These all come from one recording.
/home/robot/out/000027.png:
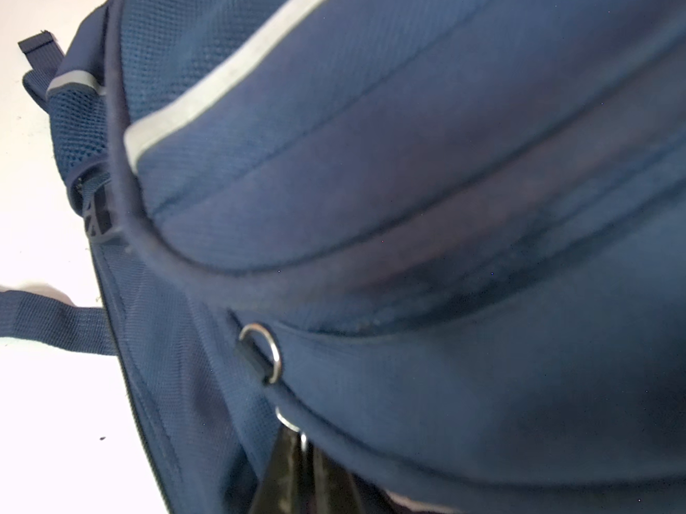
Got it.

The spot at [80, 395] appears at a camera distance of 17.2 cm.
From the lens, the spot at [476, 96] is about 7.0 cm away.
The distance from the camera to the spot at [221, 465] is 11.6 cm.
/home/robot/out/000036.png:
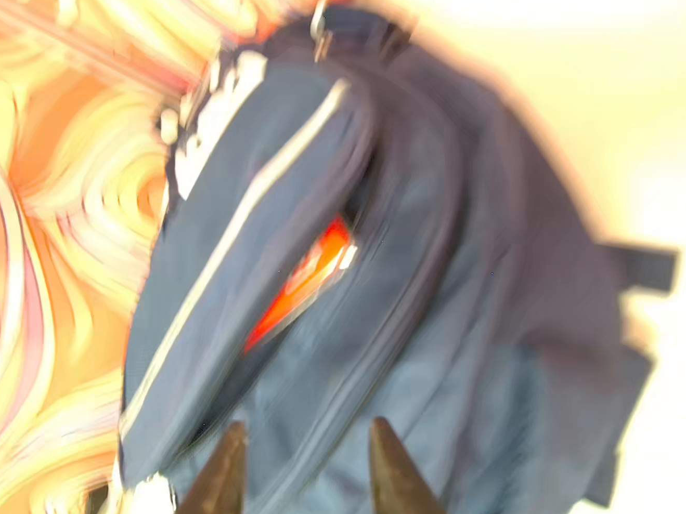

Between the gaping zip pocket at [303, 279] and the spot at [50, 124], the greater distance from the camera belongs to the spot at [50, 124].
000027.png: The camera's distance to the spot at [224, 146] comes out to 7.8 cm.
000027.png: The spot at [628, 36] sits 6.6 cm from the camera.
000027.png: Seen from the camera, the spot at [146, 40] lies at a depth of 8.6 cm.
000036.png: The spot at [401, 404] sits 16.1 cm from the camera.
